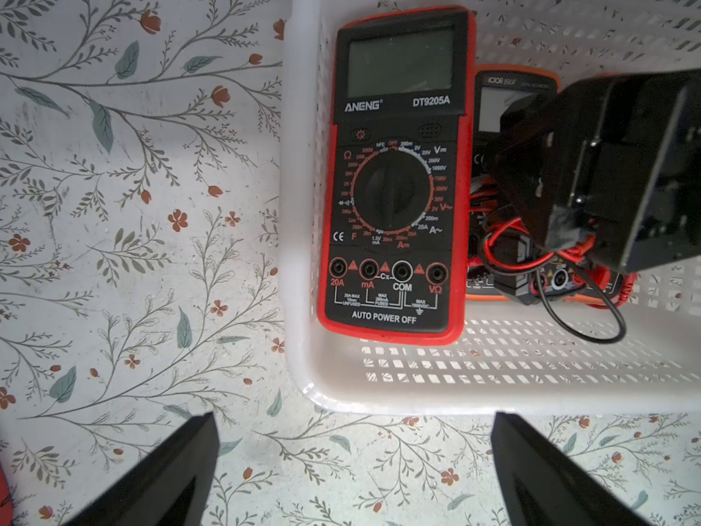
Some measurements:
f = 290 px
Input: I need to know which of the spot at (430, 480) and the spot at (406, 298) is farther from the camera.
A. the spot at (430, 480)
B. the spot at (406, 298)
Output: A. the spot at (430, 480)
Input: I need to know which of the spot at (616, 350) and the spot at (442, 103) is farther from the camera.
A. the spot at (616, 350)
B. the spot at (442, 103)
Output: A. the spot at (616, 350)
Input: Tell me the distance from the viewpoint to the spot at (11, 291).
A. 23.1 in
B. 15.0 in
C. 9.7 in
Output: C. 9.7 in
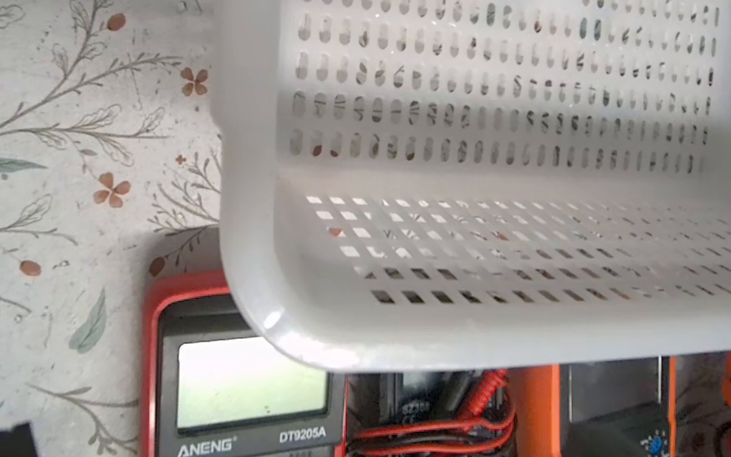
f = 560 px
Input: I need to know which of the spot at (41, 332) and the spot at (605, 188) is farther from the camera.
A. the spot at (41, 332)
B. the spot at (605, 188)
Output: B. the spot at (605, 188)
Input: I need to know which of the spot at (493, 276) and the spot at (452, 413) is farther from the camera.
A. the spot at (452, 413)
B. the spot at (493, 276)
Output: A. the spot at (452, 413)
Input: Tell me the distance from the viewpoint to the spot at (595, 259).
A. 9.5 in
B. 20.1 in
C. 4.5 in
Output: A. 9.5 in
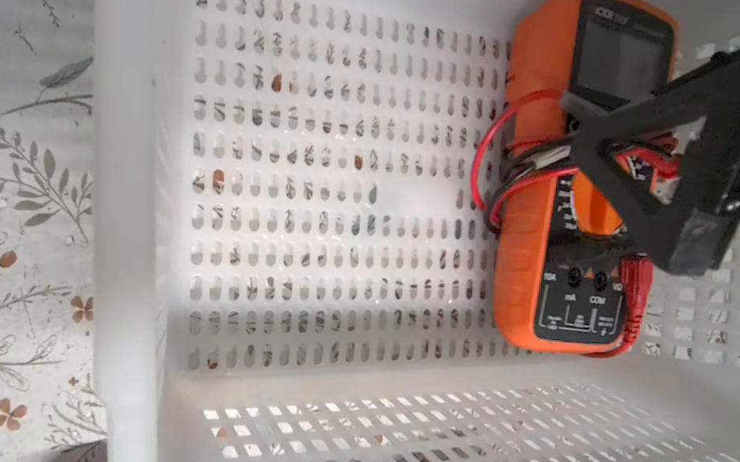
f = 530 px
Input: I need to know which of the spot at (222, 364) and the spot at (630, 28) is farther from the camera.
A. the spot at (630, 28)
B. the spot at (222, 364)
Output: A. the spot at (630, 28)
Input: I need to know which of the spot at (30, 90) and the spot at (653, 250) is farther from the camera.
A. the spot at (653, 250)
B. the spot at (30, 90)
Output: A. the spot at (653, 250)
Input: Tell me the distance from the viewpoint to the spot at (538, 368).
A. 14.0 in
B. 4.9 in
C. 8.3 in
D. 23.7 in
Output: A. 14.0 in
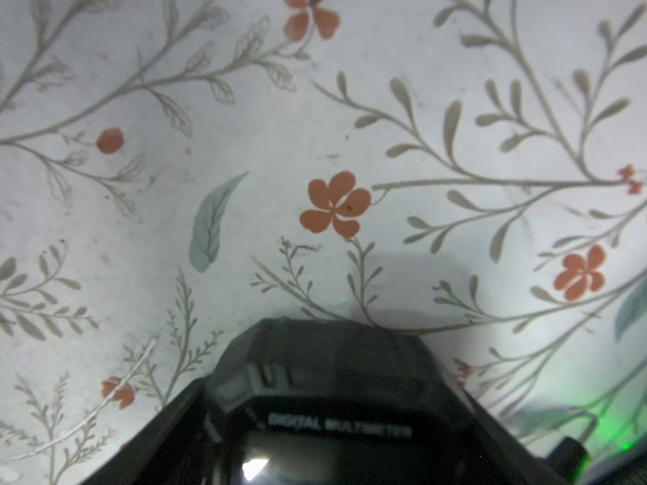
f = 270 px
Input: Tell me the distance from the viewpoint to the spot at (377, 30).
A. 2.8 in
B. 6.6 in
C. 4.3 in
Output: A. 2.8 in
